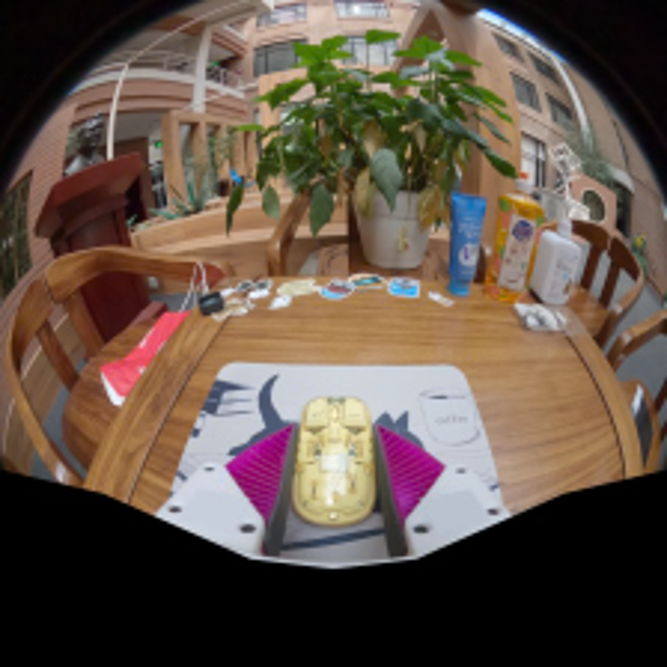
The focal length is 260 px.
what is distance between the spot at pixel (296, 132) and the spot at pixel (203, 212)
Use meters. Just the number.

1.417

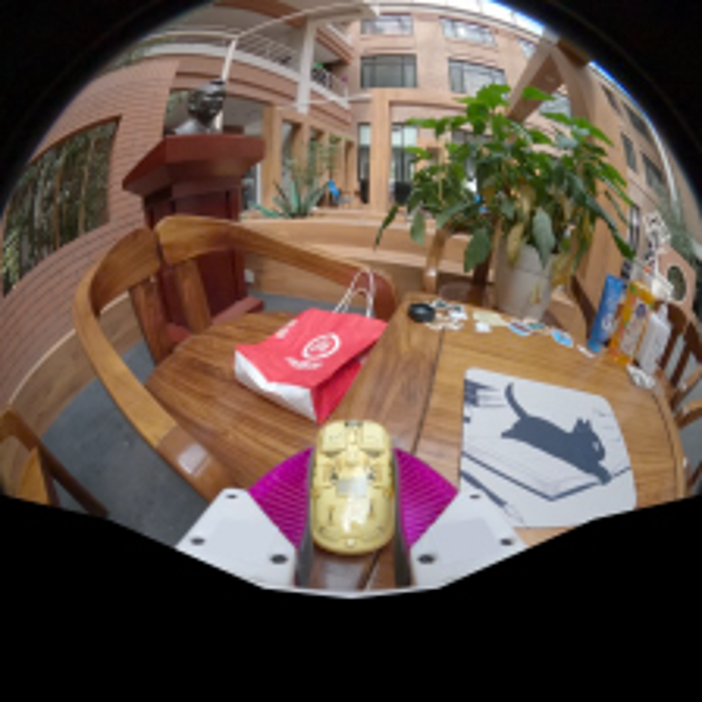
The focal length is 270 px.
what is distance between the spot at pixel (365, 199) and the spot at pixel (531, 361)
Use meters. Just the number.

6.102

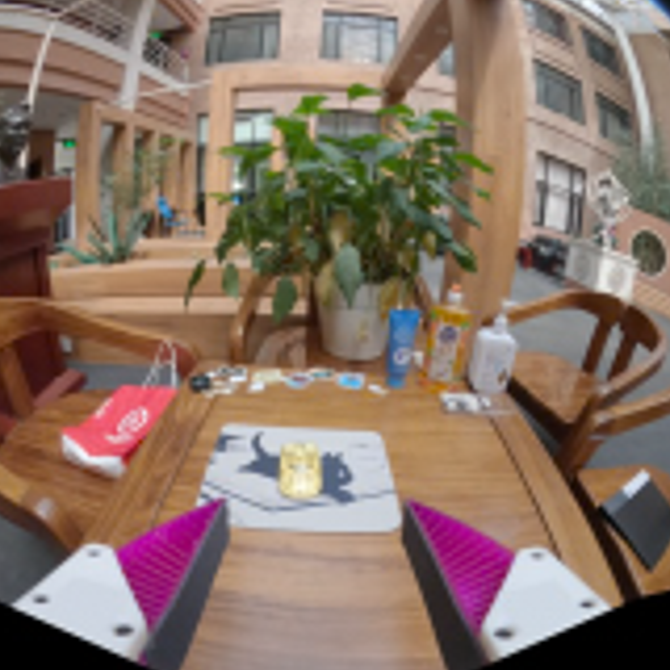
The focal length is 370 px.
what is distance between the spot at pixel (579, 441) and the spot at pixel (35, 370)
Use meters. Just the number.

2.129

